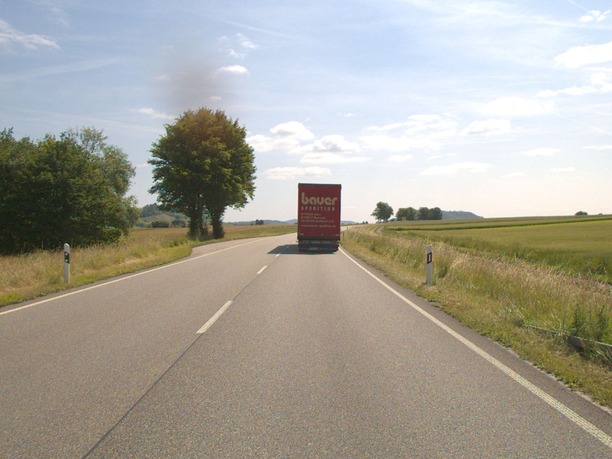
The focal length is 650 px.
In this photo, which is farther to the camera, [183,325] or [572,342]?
[183,325]

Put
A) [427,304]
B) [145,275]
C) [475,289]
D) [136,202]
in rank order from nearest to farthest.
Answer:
[427,304] < [475,289] < [145,275] < [136,202]

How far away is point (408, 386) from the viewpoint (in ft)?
21.0

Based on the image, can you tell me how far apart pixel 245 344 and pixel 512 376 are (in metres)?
3.38

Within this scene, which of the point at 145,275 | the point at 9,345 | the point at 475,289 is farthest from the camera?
the point at 145,275

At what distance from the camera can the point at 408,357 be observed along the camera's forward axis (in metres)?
7.69

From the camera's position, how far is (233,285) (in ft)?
55.4

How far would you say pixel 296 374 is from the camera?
678 cm

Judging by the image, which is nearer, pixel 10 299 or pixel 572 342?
pixel 572 342

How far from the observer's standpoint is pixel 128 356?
7.72m

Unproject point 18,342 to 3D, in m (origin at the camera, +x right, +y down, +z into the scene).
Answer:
(-3.85, 1.43, 8.69)

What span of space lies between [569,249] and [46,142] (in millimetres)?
51028

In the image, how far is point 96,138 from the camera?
7195 cm

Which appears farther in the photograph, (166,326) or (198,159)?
(198,159)

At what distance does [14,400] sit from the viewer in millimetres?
5753

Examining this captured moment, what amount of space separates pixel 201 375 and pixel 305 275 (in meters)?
13.8

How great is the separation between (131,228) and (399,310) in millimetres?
69328

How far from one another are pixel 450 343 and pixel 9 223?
5819cm

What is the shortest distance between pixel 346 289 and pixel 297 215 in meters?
20.9

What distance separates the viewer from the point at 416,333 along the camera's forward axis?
9.54m

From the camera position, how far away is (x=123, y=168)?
73.7 m

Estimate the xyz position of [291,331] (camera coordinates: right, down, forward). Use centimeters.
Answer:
(-22, 144, 960)

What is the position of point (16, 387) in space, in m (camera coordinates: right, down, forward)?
(-2.78, 1.44, 6.23)
